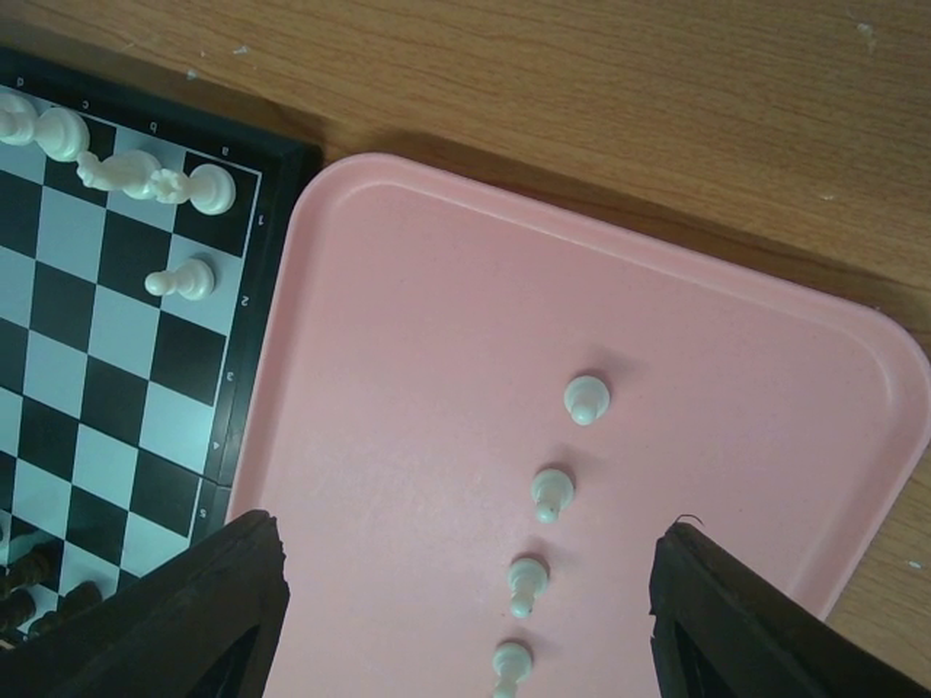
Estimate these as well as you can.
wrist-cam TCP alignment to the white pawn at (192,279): 106 millimetres left, then 3 millimetres up
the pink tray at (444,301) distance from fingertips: 127 millimetres
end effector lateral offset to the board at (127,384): 147 millimetres left
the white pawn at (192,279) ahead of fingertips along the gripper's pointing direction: 130 millimetres
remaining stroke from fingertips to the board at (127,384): 134 millimetres
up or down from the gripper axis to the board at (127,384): down
